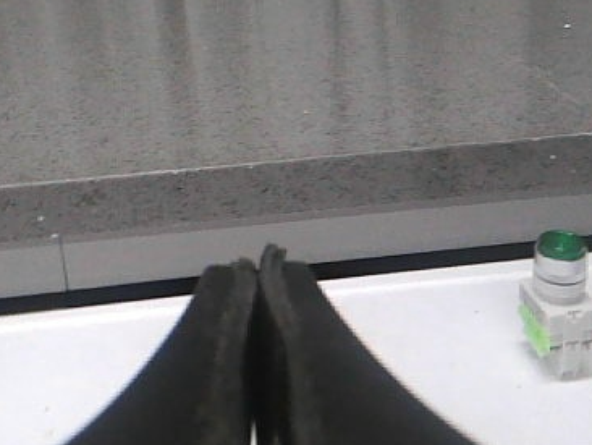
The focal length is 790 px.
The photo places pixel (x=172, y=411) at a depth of 3.2 in.
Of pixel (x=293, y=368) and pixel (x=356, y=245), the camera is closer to pixel (x=293, y=368).
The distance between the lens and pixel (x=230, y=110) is 23.4 in.
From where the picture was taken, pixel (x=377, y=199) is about 21.0 in away.
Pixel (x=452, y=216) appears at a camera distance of 21.4 in.
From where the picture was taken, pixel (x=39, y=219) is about 19.7 in away.
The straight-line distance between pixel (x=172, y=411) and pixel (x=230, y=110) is 20.7 in.
